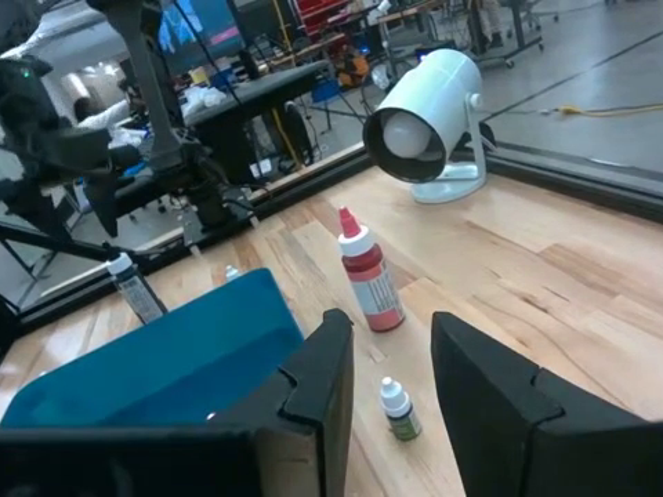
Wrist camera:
With the blue bin at (184, 366) as reference, choose right or left: where is the red cap at (346, 218) in the image?
(A) right
(B) left
-> (A)
Someone wants to drag the red-tipped bottle to the blue bin at (184, 366). Do they drag it right or left in the picture?
(A) left
(B) right
-> (A)
Based on the image, is the red-tipped bottle more than 8 centimeters across?
(A) No
(B) Yes
-> (A)
If the red cap at (346, 218) were slid to the blue bin at (184, 366), which way would it move in the image, down or up?
(A) down
(B) up
-> (A)
In the image, is the red-tipped bottle down or up with respect to the blue bin at (184, 366)?
(A) down
(B) up
-> (B)
